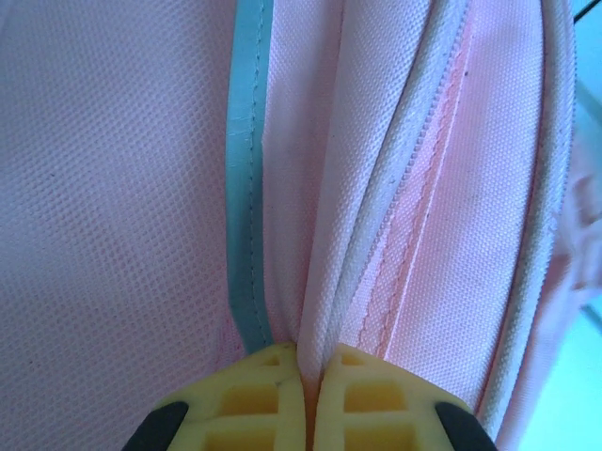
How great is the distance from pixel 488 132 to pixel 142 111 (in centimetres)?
10.7

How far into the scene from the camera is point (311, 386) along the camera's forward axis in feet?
0.254

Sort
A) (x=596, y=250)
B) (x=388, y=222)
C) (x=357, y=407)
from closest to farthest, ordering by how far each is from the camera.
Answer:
(x=357, y=407)
(x=388, y=222)
(x=596, y=250)

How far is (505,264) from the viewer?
0.103 m

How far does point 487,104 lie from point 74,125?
129 millimetres

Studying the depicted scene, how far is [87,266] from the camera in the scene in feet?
0.369

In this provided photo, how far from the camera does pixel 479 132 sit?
0.107m

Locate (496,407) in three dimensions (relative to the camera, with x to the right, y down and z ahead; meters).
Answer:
(0.052, 0.048, 0.098)

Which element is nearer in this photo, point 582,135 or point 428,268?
point 428,268

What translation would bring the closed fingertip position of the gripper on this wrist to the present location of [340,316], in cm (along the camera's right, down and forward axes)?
(0.8, -1.5, -1.4)

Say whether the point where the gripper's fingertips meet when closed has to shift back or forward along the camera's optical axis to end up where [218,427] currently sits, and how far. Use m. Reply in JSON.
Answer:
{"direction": "back", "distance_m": 0.035}

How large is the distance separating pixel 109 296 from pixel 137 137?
0.164 feet

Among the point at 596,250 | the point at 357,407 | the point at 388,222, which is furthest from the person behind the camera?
the point at 596,250

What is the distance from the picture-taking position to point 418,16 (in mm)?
86

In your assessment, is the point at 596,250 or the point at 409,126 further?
the point at 596,250

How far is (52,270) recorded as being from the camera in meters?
0.112

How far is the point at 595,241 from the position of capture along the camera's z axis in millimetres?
210

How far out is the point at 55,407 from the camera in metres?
0.105

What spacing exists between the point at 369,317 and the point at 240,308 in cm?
3.4

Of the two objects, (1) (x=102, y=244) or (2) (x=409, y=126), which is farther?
(1) (x=102, y=244)

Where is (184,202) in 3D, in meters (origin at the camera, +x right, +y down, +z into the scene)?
(-0.035, -0.008, 0.114)

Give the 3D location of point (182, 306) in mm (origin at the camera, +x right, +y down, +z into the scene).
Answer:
(-34, 23, 109)

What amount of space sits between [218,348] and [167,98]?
8.0cm

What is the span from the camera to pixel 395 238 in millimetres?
99

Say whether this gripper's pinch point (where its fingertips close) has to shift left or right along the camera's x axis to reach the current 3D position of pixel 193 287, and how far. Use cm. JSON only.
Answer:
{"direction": "left", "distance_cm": 3.3}

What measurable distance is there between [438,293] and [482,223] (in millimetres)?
24

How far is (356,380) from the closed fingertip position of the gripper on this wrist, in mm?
24
